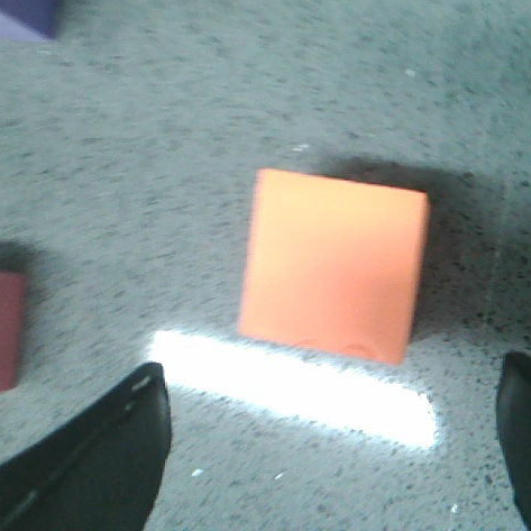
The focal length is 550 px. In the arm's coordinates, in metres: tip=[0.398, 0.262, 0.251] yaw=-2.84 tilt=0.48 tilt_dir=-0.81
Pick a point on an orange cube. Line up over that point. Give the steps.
Orange cube: at (337, 245)
Spot straight below the gripper: (393, 357)
Gap right in the picture ≈ -0.017 m
Gap up in the picture ≈ 0.039 m
Picture right, in the arm's axes = (cos(yaw), sin(yaw)) = (cos(-2.84), sin(-2.84)) = (-0.955, -0.297)
Picture up, in the arm's axes = (-sin(yaw), cos(yaw)) = (0.297, -0.955)
Move = gap right × picture right + gap up × picture up = -0.017 × (-0.955, -0.297) + 0.039 × (0.297, -0.955) = (0.028, -0.032) m
Goal = tip + move = (0.398, 0.262) + (0.028, -0.032) = (0.426, 0.230) m
Length of the move = √(0.028² + (-0.032)²) = 0.043 m
Lined up already (within 0.02 m)? 0.043 ≥ 0.02, so no
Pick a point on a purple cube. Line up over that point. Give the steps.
Purple cube: at (7, 15)
Spot straight below the gripper: (393, 357)
Gap right in the picture ≈ -0.170 m
Gap up in the picture ≈ 0.148 m
Picture right, in the arm's axes = (cos(yaw), sin(yaw)) = (cos(-2.84), sin(-2.84)) = (-0.955, -0.297)
Picture up, in the arm's axes = (-sin(yaw), cos(yaw)) = (0.297, -0.955)
Move = gap right × picture right + gap up × picture up = -0.170 × (-0.955, -0.297) + 0.148 × (0.297, -0.955) = (0.206, -0.091) m
Goal = tip + move = (0.398, 0.262) + (0.206, -0.091) = (0.604, 0.171) m
Length of the move = √(0.206² + (-0.091)²) = 0.225 m
Lined up already (within 0.02 m)? 0.225 ≥ 0.02, so no
